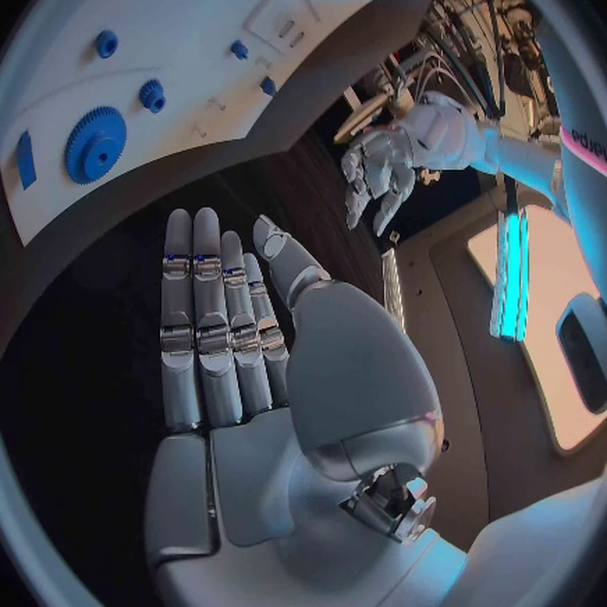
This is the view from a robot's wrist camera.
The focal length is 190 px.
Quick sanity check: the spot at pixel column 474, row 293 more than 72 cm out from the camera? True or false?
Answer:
True
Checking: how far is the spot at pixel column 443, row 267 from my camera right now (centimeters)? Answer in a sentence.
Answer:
The spot at pixel column 443, row 267 sits about 179 cm away.
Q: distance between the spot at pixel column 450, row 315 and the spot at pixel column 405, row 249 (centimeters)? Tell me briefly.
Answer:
Best guess: 128 cm.
